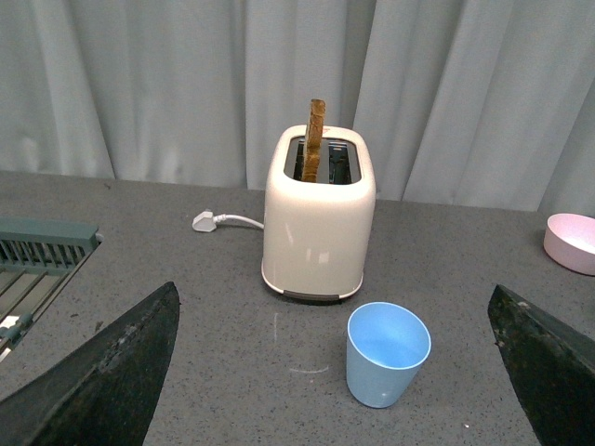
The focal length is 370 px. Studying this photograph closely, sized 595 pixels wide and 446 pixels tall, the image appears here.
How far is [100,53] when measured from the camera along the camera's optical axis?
61.8 cm

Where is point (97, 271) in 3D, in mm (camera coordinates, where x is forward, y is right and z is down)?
(514, -278, 61)

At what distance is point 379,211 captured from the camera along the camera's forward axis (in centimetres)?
69.4

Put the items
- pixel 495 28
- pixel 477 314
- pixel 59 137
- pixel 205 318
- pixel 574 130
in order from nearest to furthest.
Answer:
pixel 205 318 → pixel 477 314 → pixel 495 28 → pixel 574 130 → pixel 59 137

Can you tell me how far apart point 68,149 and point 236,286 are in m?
0.482

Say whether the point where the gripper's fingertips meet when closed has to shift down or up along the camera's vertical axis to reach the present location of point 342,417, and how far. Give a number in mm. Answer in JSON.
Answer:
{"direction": "down", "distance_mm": 168}

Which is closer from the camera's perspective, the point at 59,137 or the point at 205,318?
the point at 205,318

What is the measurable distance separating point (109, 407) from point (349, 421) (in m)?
0.340

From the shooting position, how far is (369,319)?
1.272 ft

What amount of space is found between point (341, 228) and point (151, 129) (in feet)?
1.510

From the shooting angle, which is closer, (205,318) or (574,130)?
(205,318)

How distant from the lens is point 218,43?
592mm

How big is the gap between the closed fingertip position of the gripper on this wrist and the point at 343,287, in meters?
0.373

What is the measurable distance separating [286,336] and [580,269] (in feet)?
1.559

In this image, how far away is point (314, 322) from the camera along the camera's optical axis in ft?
1.503

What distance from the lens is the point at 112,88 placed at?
2.134 ft

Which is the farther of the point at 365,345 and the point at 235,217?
the point at 235,217

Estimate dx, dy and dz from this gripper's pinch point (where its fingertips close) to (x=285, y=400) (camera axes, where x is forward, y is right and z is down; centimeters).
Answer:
(27.1, -2.2, 15.5)

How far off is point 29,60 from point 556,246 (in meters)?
0.938

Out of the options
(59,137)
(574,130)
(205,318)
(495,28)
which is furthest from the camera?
(59,137)

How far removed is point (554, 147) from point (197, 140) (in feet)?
2.113

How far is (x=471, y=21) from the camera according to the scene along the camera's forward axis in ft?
1.764

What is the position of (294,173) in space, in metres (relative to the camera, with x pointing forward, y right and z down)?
(0.438, -0.003, -0.065)

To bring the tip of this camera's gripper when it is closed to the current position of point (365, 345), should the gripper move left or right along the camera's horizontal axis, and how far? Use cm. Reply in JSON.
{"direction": "right", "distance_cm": 6.5}

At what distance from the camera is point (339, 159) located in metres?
0.520

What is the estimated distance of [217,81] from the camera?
2.050 feet

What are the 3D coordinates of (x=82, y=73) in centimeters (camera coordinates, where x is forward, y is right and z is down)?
(62.6, -36.6, -26.3)
